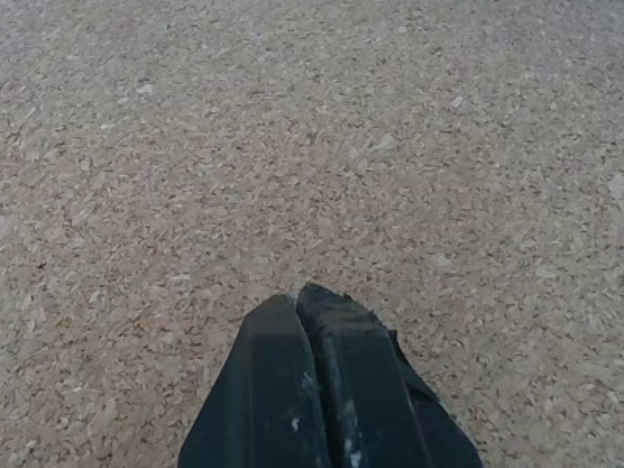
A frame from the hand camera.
Of point (351,280) and point (372,370), the lower depth value goes to point (372,370).
The distance from the camera to point (253,78) comes out to 15.7 centimeters.
The estimated distance from point (153,33) to point (372,370) is 13.3 centimeters.
The estimated depth of point (153,33) from the camera is 17.0 centimeters.
The real-world distance between point (351,280) and point (253,78) is approximately 6.8 centimeters.
The z-distance from the camera to point (91,139) is 13.8 centimeters.
The depth of point (526,304) is 11.4 centimeters.
The camera is separated from point (250,301) by 11.0 centimeters.
